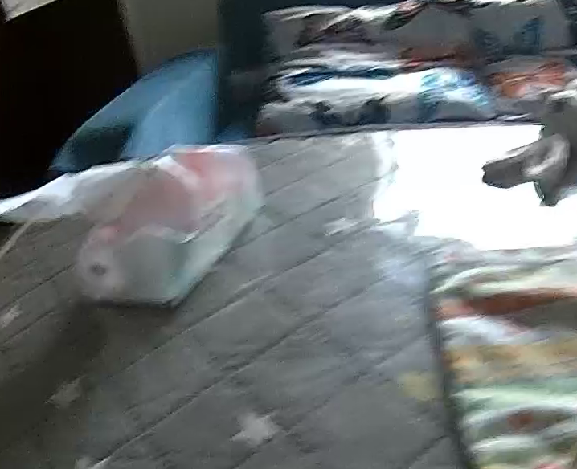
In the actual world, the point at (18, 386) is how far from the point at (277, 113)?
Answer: 125.1 cm
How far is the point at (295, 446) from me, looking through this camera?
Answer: 25.0 cm
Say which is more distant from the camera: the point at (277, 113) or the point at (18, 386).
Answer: The point at (277, 113)
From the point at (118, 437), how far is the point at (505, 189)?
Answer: 31.3 cm
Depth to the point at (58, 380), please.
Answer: 33.1 cm
